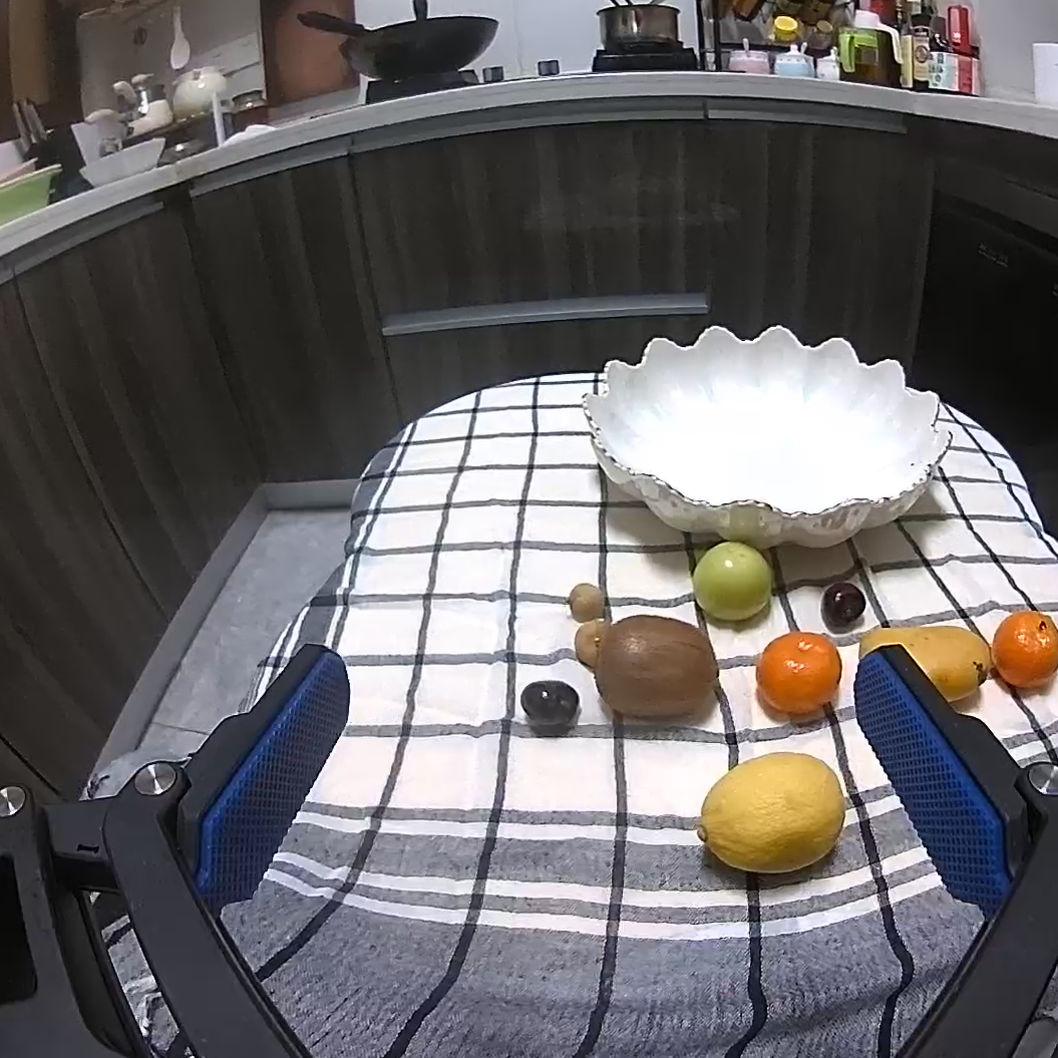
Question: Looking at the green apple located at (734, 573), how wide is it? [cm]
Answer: 4.7 centimeters

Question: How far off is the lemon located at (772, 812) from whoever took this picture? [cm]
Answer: 21.0 centimeters

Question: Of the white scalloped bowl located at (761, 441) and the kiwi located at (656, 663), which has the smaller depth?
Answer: the kiwi

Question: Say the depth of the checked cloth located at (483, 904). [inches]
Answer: 8.8 inches

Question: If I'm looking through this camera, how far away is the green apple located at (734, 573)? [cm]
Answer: 35.2 centimeters

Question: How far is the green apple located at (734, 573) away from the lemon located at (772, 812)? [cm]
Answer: 16.1 centimeters

